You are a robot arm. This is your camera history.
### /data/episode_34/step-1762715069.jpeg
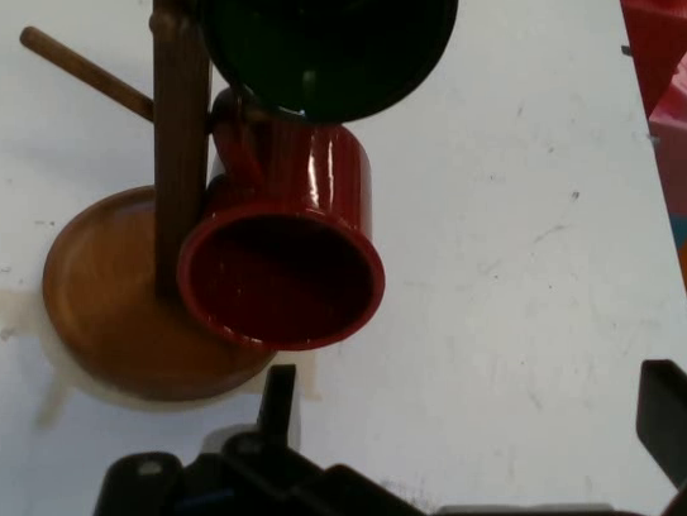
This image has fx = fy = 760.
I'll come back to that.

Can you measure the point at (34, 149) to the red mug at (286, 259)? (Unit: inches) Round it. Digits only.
8

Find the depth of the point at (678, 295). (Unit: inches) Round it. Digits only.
21

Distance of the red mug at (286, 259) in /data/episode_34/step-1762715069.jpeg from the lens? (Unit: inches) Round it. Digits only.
17

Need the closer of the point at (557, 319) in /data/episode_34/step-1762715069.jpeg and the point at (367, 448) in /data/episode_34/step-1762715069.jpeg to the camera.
point at (367, 448) in /data/episode_34/step-1762715069.jpeg

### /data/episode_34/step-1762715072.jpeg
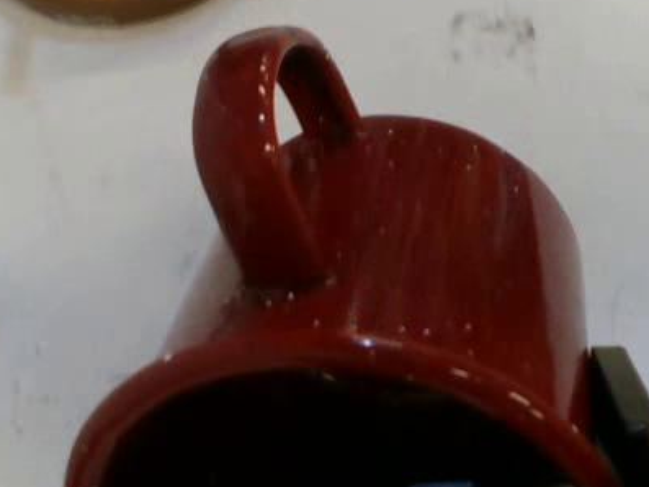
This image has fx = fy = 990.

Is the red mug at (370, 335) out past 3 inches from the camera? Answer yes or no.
Yes

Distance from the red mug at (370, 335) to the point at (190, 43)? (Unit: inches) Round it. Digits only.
13

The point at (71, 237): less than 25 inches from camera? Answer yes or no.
Yes

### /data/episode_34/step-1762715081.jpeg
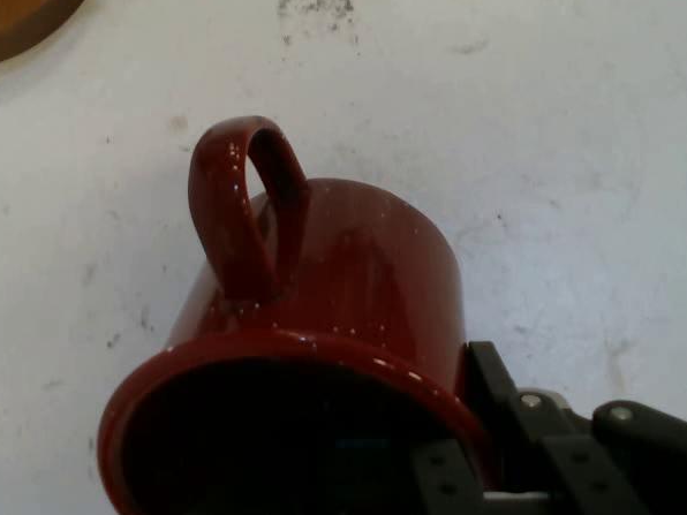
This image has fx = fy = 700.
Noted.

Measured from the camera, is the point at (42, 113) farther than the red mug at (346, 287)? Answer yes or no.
Yes

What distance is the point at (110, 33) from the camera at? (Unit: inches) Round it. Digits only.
13

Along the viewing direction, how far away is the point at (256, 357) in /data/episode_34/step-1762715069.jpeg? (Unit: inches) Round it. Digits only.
16

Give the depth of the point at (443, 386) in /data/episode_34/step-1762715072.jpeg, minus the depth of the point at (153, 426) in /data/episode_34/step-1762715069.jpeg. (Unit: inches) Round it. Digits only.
-11

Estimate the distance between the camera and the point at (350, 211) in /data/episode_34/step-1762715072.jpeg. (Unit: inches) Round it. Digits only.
6

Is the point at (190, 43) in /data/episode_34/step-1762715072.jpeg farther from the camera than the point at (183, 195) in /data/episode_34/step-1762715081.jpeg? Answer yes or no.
Yes

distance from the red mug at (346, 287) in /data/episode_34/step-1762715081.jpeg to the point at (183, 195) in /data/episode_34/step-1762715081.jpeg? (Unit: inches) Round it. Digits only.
7

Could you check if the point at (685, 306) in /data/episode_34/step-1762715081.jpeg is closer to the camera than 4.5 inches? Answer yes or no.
No

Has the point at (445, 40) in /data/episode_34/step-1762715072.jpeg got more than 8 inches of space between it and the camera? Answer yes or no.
Yes

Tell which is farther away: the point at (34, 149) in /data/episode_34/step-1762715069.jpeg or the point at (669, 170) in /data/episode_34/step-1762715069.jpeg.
point at (669, 170) in /data/episode_34/step-1762715069.jpeg

